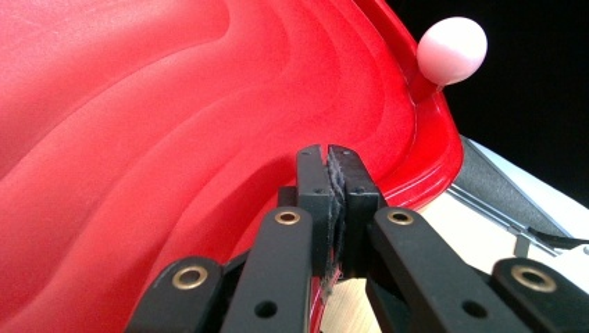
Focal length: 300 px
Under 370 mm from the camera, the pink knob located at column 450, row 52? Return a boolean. true
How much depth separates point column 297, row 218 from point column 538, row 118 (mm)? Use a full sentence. How much farther point column 538, row 118 is than point column 297, row 218 from the camera: 683 mm.
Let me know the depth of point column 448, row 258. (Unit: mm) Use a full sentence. The distance from the camera to point column 448, row 258 is 60 mm.
